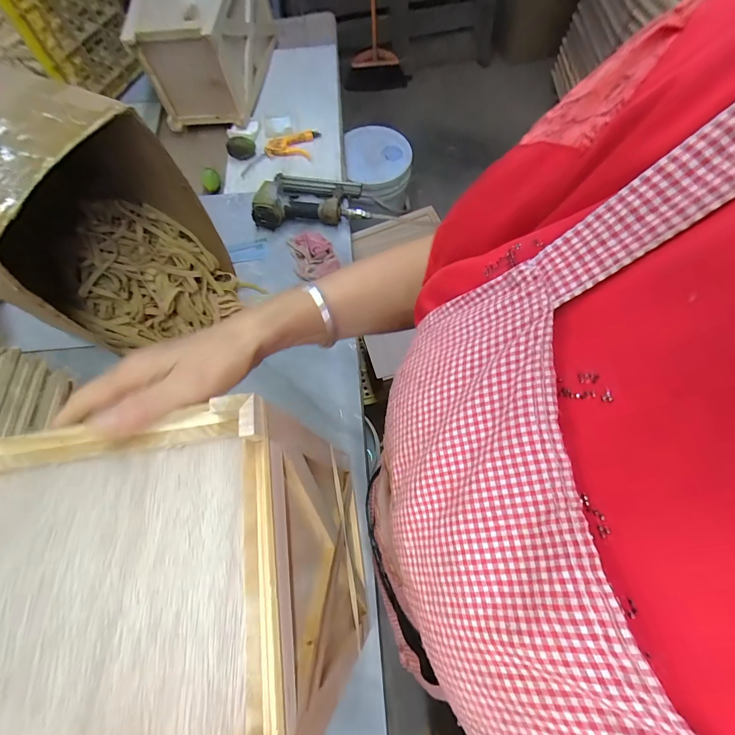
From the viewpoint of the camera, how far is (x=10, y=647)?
208 millimetres

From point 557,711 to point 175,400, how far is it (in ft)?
0.79

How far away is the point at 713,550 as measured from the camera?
4.57 inches

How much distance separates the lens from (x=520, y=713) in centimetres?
14.1

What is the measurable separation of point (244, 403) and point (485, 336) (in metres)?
0.15

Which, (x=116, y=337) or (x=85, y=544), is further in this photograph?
(x=116, y=337)

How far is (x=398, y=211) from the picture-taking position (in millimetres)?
1421

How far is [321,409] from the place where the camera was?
27.28 inches

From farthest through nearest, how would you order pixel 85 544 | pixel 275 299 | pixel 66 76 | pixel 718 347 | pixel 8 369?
1. pixel 66 76
2. pixel 8 369
3. pixel 275 299
4. pixel 85 544
5. pixel 718 347

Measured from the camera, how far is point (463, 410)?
0.620 feet

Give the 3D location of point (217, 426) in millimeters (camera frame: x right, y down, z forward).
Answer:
(-101, 40, 245)

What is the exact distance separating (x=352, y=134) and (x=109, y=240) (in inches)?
40.80

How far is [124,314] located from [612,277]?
2.362 ft

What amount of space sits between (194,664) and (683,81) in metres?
0.38

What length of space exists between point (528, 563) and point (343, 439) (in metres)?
0.52

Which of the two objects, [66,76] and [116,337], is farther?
[66,76]

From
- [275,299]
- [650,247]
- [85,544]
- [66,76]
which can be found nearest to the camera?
[650,247]

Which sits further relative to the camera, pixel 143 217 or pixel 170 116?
pixel 170 116

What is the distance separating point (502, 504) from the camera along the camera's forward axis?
0.536ft

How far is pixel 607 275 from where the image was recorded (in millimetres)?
163

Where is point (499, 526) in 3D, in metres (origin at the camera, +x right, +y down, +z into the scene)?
(0.059, 0.071, 0.162)

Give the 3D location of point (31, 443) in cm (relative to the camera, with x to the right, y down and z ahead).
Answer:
(-22.2, 5.1, 24.1)

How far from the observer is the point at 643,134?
0.17 metres
